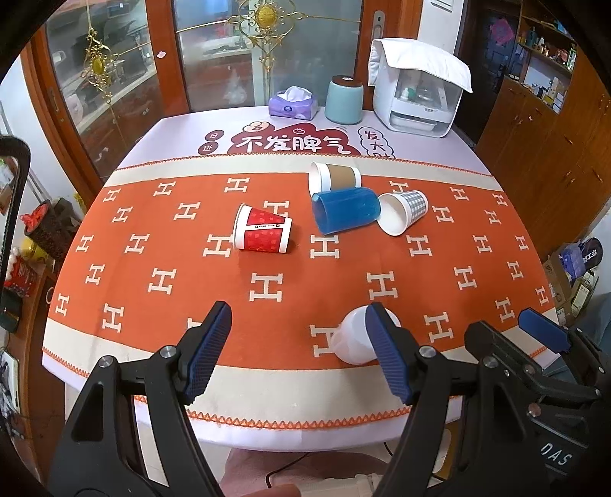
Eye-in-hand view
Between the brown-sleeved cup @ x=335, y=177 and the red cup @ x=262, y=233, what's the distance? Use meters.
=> 0.168
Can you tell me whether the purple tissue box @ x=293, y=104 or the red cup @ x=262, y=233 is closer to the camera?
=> red cup
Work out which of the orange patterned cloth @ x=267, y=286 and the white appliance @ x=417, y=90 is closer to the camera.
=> orange patterned cloth
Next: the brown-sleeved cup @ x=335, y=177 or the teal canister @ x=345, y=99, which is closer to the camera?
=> brown-sleeved cup
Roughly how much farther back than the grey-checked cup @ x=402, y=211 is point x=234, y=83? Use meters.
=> 0.307
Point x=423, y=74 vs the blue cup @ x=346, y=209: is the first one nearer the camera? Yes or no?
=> no
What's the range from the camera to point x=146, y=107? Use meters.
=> 1.469
